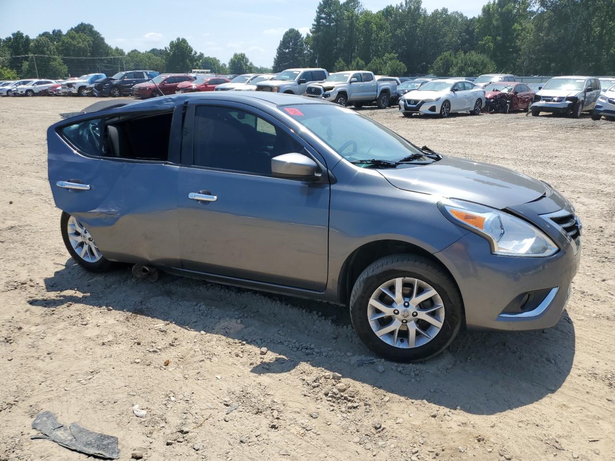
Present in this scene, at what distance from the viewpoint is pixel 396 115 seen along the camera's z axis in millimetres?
23578

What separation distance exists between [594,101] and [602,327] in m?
22.3

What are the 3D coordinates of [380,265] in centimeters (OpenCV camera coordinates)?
(48, 23, 341)

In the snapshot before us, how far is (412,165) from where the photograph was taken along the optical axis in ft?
13.1

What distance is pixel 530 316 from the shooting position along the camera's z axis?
10.6 ft

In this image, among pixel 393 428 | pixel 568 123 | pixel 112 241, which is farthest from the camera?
pixel 568 123

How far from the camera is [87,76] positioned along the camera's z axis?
140 ft

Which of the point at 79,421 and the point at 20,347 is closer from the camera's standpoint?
the point at 79,421

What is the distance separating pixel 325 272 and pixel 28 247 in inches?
166

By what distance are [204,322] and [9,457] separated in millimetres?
1688

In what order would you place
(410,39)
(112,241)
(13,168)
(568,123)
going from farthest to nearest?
1. (410,39)
2. (568,123)
3. (13,168)
4. (112,241)

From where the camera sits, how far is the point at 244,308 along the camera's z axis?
439 centimetres

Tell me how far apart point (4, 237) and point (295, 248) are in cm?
456

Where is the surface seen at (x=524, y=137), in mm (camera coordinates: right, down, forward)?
(6387, -2731, 15102)

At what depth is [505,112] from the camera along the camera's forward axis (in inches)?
1000

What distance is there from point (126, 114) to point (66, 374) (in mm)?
2329

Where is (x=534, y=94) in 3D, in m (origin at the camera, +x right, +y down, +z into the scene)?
(11.67, -7.02, 26.48)

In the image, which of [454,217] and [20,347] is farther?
[20,347]

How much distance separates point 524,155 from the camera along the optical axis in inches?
461

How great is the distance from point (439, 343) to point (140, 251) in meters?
2.66

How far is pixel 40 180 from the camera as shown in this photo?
9.55 metres

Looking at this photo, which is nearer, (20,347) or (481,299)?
(481,299)

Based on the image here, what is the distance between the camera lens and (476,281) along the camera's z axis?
3.18m
